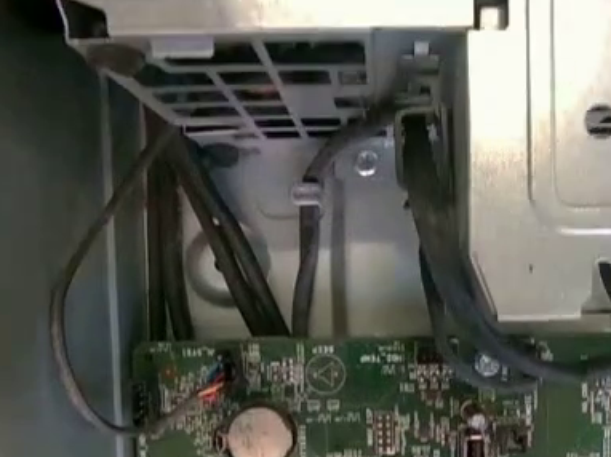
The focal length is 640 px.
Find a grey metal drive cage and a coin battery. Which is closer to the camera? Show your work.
Grey metal drive cage: at (602, 171), depth ≈ 11.4 cm
Coin battery: at (261, 435), depth ≈ 19.3 cm
Comparison: 11.4 < 19.3
Answer: grey metal drive cage
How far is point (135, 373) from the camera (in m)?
0.193
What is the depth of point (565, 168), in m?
0.114
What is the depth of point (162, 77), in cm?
13.9
